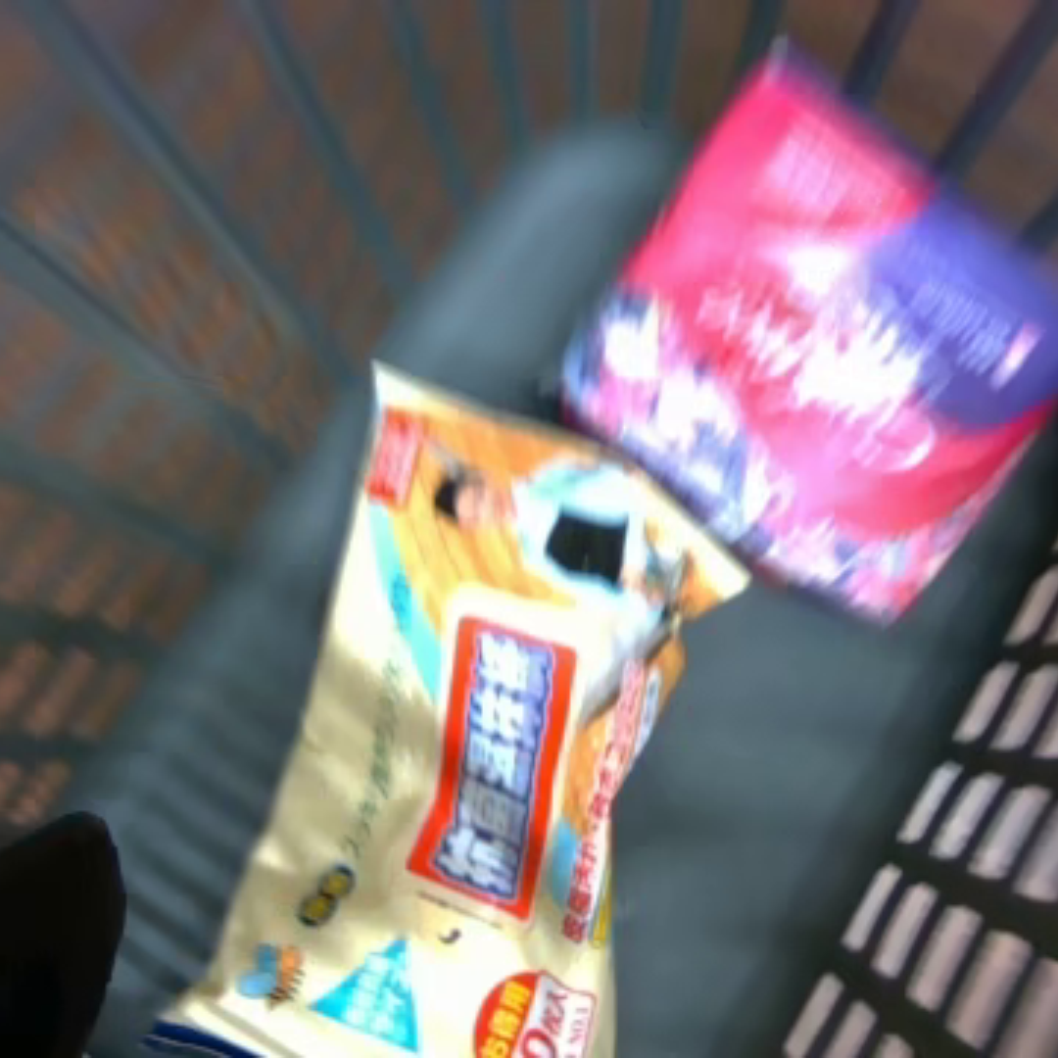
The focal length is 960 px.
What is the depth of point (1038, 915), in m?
0.22
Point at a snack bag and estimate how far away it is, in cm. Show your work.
Position in the image: (824, 357)
Endpoints: (659, 223), (1000, 479)
Apparent span = √((1000 - 659)² + (479 - 223)²) = 426 px
True span ≈ 12.6 cm
Distance = focal length · true span / apparent span = 960 · 12.6 / 426 = 28.4 cm
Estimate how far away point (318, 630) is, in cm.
32.1
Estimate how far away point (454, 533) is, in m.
0.30
